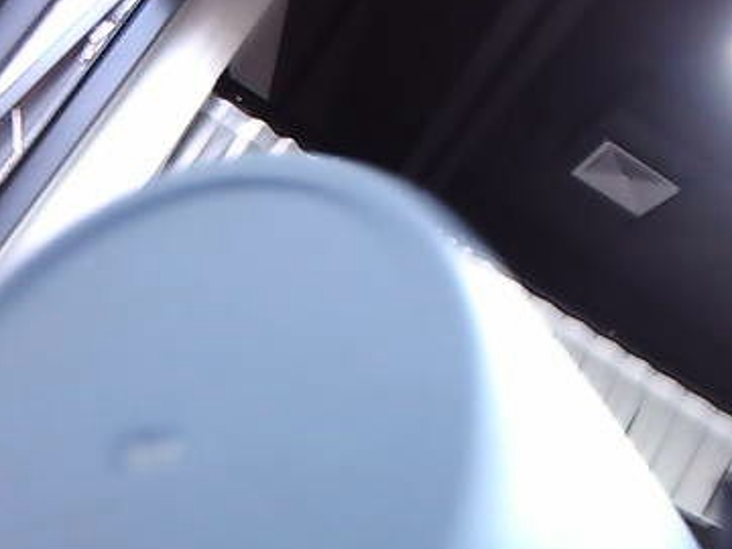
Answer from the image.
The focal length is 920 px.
### Need depth of the pale blue cup located at [200, 543] from the camera.
Somewhere near 7.0 cm.

### Quick one: depth of pixel [181, 204]?
It's 9.0 cm away.

### which is nearer, pixel [562, 511] or pixel [84, 141]
Pixel [562, 511] sits closer.

### How far into the scene is pixel [283, 338], counting from the camera?
Depth: 7.9 cm.

### please estimate depth for pixel [251, 505]
Maybe 7.1 cm.

